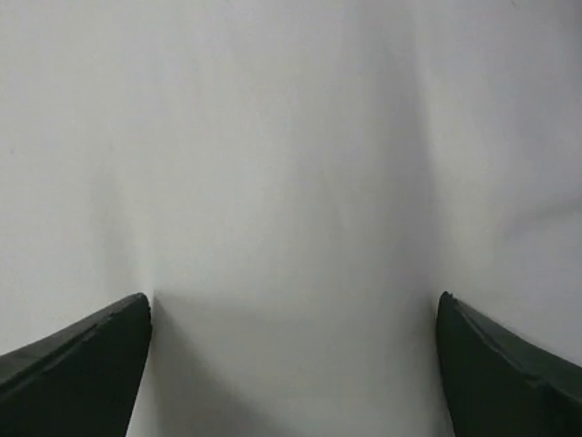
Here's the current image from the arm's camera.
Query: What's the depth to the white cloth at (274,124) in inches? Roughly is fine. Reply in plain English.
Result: Seen from the camera, the white cloth at (274,124) lies at a depth of 6 in.
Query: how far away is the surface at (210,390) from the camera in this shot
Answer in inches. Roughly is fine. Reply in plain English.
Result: The surface at (210,390) is at a depth of 6 in.
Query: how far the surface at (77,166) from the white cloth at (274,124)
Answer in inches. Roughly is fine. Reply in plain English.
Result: The surface at (77,166) and the white cloth at (274,124) are 3 in apart.
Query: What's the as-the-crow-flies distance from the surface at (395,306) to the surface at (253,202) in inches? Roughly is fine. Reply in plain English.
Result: The distance separating the surface at (395,306) and the surface at (253,202) is roughly 2 in.
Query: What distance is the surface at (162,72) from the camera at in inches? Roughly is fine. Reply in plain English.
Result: The surface at (162,72) has a depth from the camera of 7 in.
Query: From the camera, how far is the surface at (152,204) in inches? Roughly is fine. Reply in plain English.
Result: In camera coordinates, the surface at (152,204) has a depth of 6 in.
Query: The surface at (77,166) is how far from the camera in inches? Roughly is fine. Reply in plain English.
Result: In camera coordinates, the surface at (77,166) has a depth of 7 in.
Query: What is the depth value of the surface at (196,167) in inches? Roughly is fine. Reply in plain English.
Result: The scene depth at the surface at (196,167) is 6 in.
